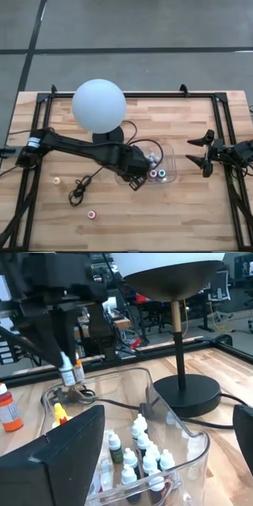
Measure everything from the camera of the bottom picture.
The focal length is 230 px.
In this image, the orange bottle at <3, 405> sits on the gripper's left.
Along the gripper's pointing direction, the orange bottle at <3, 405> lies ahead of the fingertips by 29.8 cm.
